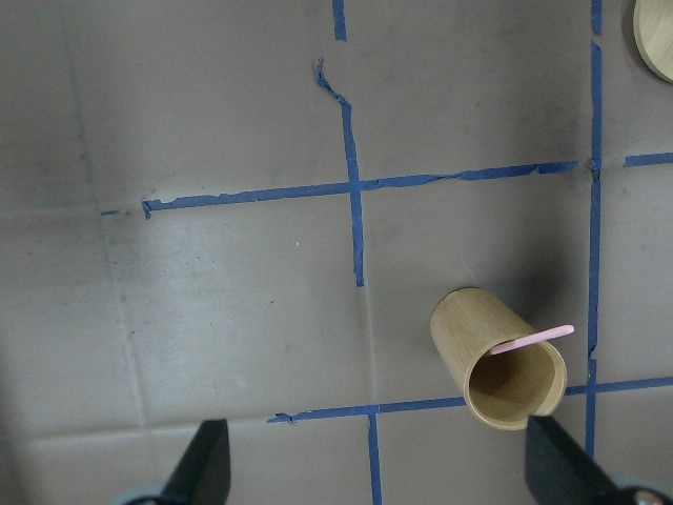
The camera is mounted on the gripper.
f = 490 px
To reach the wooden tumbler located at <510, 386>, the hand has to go right.
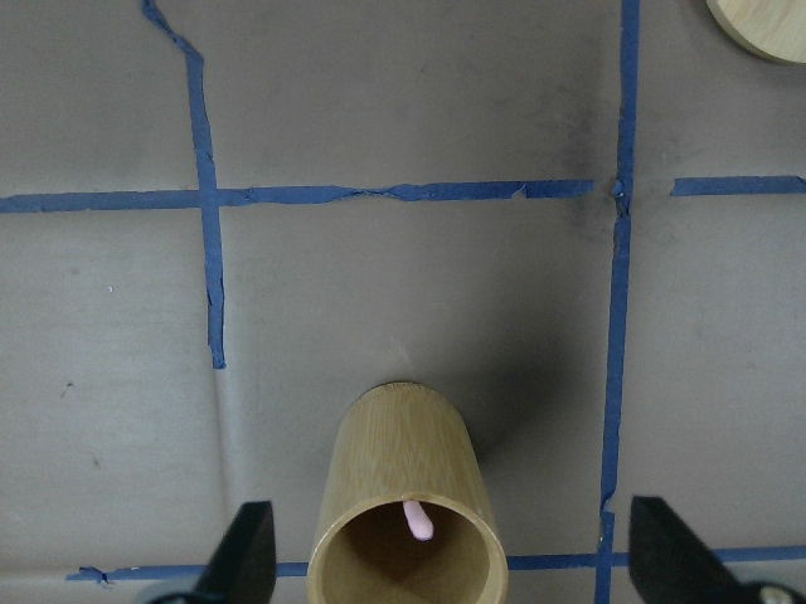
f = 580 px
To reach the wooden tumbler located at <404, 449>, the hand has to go left.
